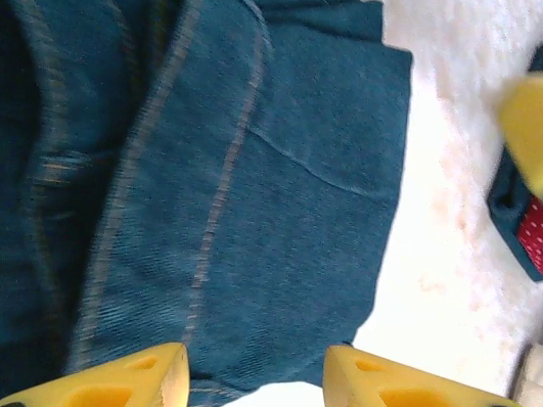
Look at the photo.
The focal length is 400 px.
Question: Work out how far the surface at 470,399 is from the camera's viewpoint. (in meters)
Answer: 0.067 meters

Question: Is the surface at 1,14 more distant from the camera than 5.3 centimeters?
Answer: Yes

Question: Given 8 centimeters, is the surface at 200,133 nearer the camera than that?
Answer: No

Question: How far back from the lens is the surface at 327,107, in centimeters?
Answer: 20.1 centimeters

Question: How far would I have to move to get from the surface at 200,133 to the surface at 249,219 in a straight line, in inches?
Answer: 1.7 inches

